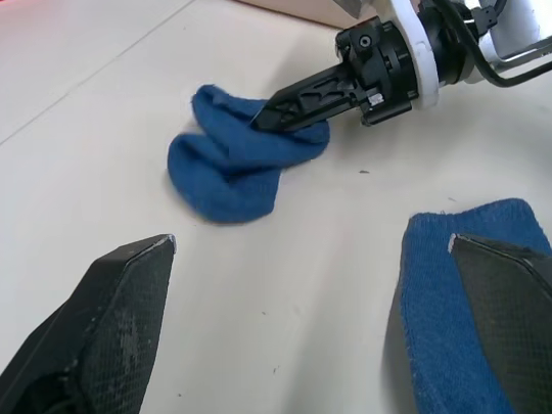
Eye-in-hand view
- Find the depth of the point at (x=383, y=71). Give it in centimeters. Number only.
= 22.7
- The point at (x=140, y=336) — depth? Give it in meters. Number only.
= 0.076
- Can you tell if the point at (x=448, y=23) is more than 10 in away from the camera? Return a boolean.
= False
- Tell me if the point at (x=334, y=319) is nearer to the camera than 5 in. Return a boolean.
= False
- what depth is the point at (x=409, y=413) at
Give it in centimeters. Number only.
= 18.1
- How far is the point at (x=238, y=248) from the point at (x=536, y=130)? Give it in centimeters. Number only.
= 26.8
